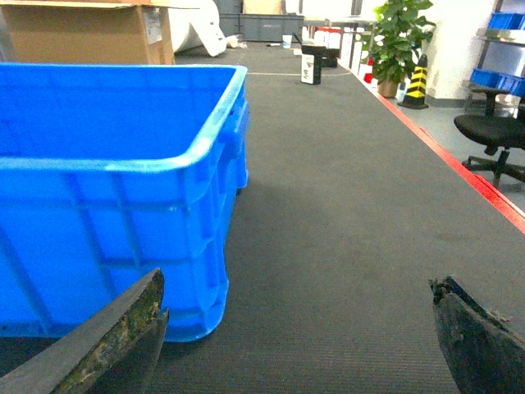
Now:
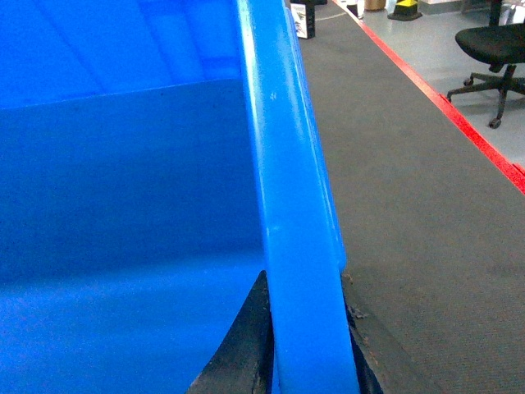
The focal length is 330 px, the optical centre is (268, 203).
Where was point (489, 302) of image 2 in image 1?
[428, 253]
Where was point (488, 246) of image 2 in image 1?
[437, 219]
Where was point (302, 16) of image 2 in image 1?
[310, 64]
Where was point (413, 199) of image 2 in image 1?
[376, 184]
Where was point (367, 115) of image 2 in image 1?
[351, 133]
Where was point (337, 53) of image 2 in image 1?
[336, 94]
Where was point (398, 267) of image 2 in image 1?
[348, 222]
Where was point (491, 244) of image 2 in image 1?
[441, 218]
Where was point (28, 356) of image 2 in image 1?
out of view
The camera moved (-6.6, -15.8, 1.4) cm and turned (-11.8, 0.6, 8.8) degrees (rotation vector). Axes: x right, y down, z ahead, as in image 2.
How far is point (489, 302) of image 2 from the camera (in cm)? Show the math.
Same point in image 1: (428, 253)
Lens distortion: small
Corrected for the turn = (428, 253) rotated by (11.8, -0.6, -8.8) degrees = (424, 160)
Parallax in y = 160 - 302 = -142 px
Pixels from centre = 160 - 203 = -43 px
Depth = (focal length * move down - pixels from centre * move ahead) / parallax = (330 * (-15.8) - (-43) * 1.4) / (-142) = (-5214 - (-60.2)) / (-142) = -5153.8 / (-142) = 36.3 cm
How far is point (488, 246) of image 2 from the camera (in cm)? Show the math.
Same point in image 1: (437, 219)
Lens distortion: small
Corrected for the turn = (437, 219) rotated by (11.8, -0.6, -8.8) degrees = (431, 125)
Parallax in y = 125 - 246 = -121 px
Pixels from centre = 125 - 203 = -78 px
Depth = (focal length * move down - pixels from centre * move ahead) / parallax = (330 * (-15.8) - (-78) * 1.4) / (-121) = (-5214 - (-109.2)) / (-121) = -5104.8 / (-121) = 42.2 cm
